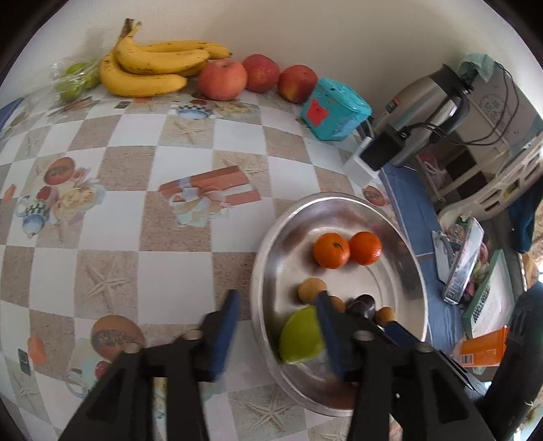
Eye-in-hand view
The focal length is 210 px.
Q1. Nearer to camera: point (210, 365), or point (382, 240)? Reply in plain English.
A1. Closer: point (210, 365)

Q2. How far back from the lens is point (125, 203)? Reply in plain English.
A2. Around 17.0 centimeters.

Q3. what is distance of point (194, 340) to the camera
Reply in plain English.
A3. 7.0 centimeters, roughly.

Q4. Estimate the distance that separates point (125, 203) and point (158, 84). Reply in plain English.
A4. Around 19.5 centimeters.

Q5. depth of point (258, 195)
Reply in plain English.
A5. 22.8 centimeters.

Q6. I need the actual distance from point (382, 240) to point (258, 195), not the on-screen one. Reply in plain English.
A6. Somewhere around 17.3 centimeters.

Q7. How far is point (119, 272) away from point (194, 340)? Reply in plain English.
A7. Straight line: 12.4 centimeters.

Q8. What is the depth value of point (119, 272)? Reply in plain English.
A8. It's about 14.3 centimeters away.

